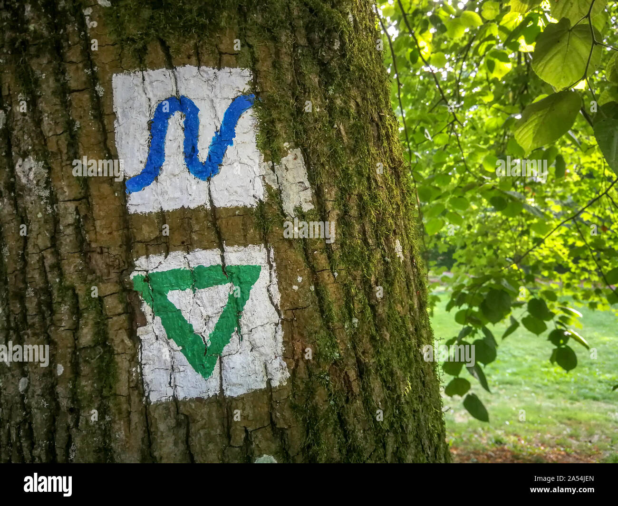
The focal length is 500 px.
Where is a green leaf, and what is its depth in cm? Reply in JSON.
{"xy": [565, 53], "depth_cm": 53.2}
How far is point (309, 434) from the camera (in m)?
0.59
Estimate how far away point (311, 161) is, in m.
0.62
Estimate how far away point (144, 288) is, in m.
0.58
